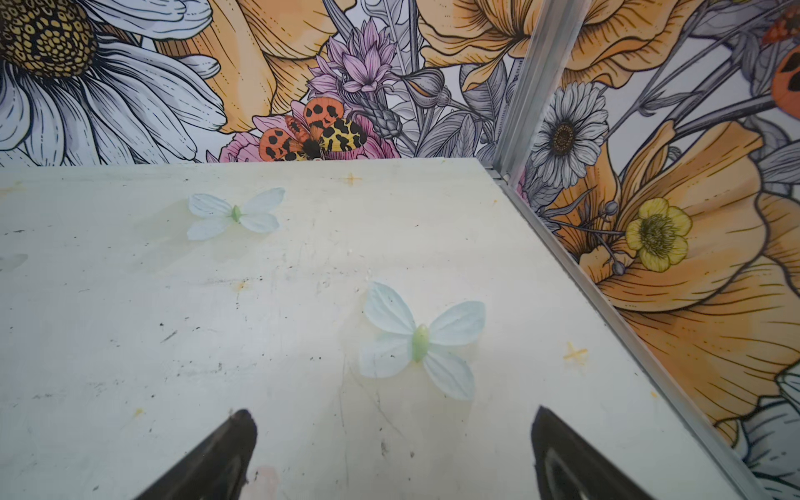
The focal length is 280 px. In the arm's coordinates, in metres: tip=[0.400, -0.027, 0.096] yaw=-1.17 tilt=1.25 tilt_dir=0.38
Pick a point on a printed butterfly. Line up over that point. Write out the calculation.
Printed butterfly: pixel (326, 134)
Going straight down, the gripper lands at: (381, 475)
Gap right in the image: about -0.086 m
Gap up in the image: about 0.367 m
Image right, in the arm's axes = (cos(yaw), sin(yaw)) = (cos(-1.17), sin(-1.17)) = (0.390, -0.921)
Image up, in the arm's axes = (-sin(yaw), cos(yaw)) = (0.921, 0.390)
Move = gap right * image right + gap up * image up = -0.086 * (0.390, -0.921) + 0.367 * (0.921, 0.390) = (0.304, 0.222) m
New position = tip + move = (0.400, -0.027) + (0.304, 0.222) = (0.704, 0.195) m
Length of the move = sqrt(0.304^2 + 0.222^2) = 0.376 m
Lined up already (within 0.02 m)? 0.376 >= 0.02, so no
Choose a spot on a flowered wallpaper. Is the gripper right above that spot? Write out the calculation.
Flowered wallpaper: pixel (659, 181)
Going straight down, the gripper lands at: (381, 475)
Gap right in the image: about 0.253 m
Gap up in the image: about 0.199 m
Image right, in the arm's axes = (cos(yaw), sin(yaw)) = (cos(-1.17), sin(-1.17)) = (0.390, -0.921)
Image up, in the arm's axes = (-sin(yaw), cos(yaw)) = (0.921, 0.390)
Move = gap right * image right + gap up * image up = 0.253 * (0.390, -0.921) + 0.199 * (0.921, 0.390) = (0.282, -0.155) m
New position = tip + move = (0.400, -0.027) + (0.282, -0.155) = (0.682, -0.182) m
Length of the move = sqrt(0.282^2 + (-0.155)^2) = 0.322 m
Lined up (within 0.02 m)? 0.322 >= 0.02, so no
